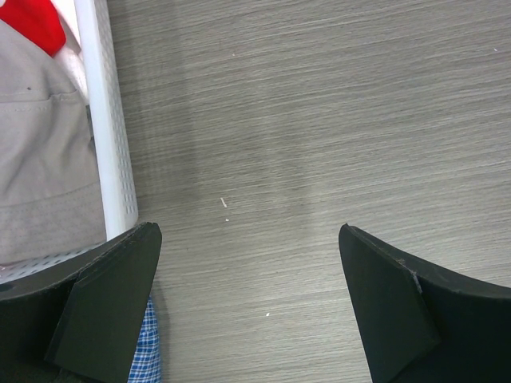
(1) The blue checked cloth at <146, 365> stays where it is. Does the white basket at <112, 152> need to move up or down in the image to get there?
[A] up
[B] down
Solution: [B]
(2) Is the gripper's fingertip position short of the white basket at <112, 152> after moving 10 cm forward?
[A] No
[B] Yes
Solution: [A]
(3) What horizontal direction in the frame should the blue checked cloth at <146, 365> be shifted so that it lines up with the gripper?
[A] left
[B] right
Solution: [B]
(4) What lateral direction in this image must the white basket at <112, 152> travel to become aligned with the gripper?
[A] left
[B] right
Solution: [B]
